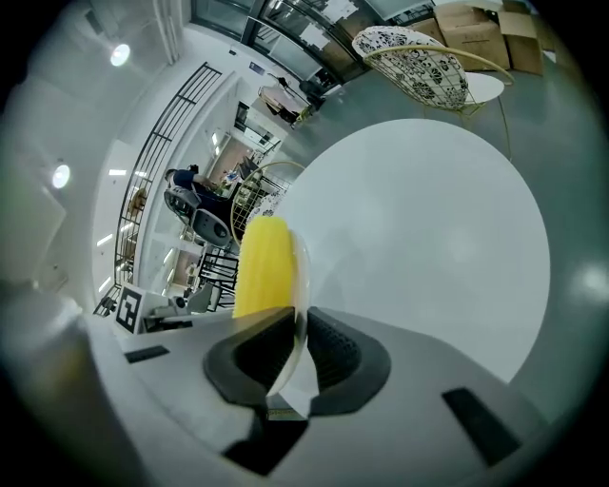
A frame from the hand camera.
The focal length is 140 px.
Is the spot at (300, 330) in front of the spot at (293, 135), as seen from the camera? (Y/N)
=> Y.
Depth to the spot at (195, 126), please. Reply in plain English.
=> The camera is 276.5 cm from the spot at (195, 126).
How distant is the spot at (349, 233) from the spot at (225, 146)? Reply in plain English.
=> Approximately 628.9 cm.
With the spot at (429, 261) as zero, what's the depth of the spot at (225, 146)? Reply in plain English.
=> 430.9 cm.
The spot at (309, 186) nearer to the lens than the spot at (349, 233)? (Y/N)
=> N.
